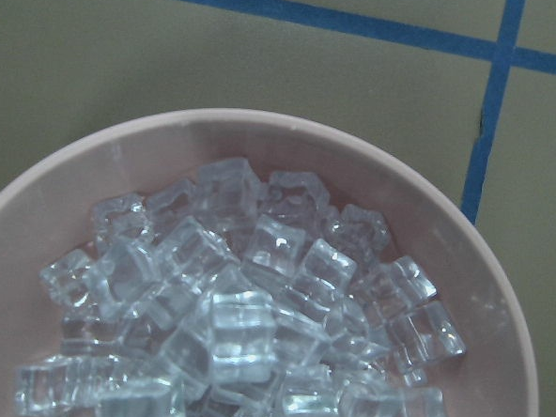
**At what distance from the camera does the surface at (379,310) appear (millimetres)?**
~181 mm.

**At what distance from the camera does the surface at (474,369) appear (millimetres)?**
~165 mm.

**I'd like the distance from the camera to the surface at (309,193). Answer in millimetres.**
~179 mm.

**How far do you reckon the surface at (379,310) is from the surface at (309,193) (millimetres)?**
~57 mm.

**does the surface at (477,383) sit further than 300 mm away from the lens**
No.

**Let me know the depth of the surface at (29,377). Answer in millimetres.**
~174 mm.

